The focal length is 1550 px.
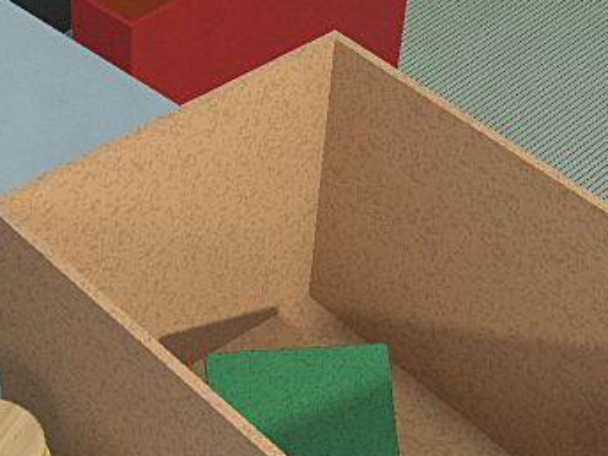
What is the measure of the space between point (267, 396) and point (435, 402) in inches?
5.66

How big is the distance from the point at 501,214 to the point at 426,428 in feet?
0.570

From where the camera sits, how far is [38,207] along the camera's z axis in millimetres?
841

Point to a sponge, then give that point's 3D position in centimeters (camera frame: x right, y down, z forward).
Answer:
(313, 402), at (0.6, 10.4, 93.6)

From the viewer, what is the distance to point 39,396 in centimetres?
87.4

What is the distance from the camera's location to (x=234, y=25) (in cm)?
210.8

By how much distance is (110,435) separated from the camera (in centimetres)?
82.3

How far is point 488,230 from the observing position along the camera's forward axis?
0.925 meters

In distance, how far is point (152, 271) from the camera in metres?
0.949

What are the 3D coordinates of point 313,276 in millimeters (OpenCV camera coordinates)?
(7, 34, 1082)

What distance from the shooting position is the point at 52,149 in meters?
1.204

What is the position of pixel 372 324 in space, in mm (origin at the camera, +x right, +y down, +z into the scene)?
(45, 65, 1054)

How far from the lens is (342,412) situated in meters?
0.935
